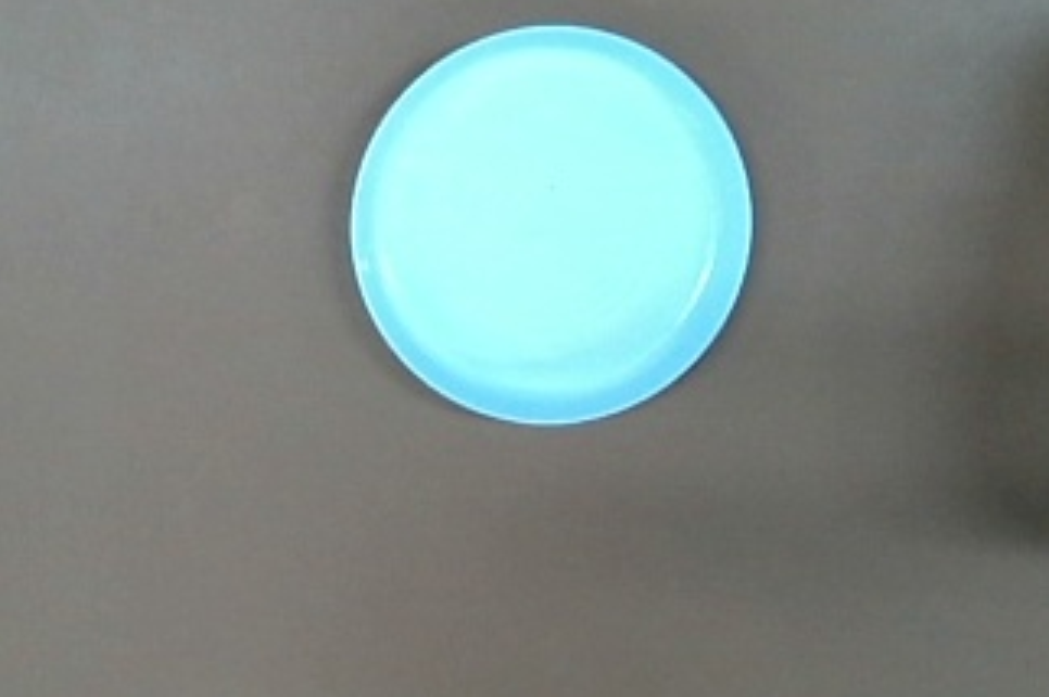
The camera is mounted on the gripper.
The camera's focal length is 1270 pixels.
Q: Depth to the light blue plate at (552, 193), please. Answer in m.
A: Somewhere near 0.599 m.
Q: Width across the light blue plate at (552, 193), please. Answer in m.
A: 0.186 m wide.
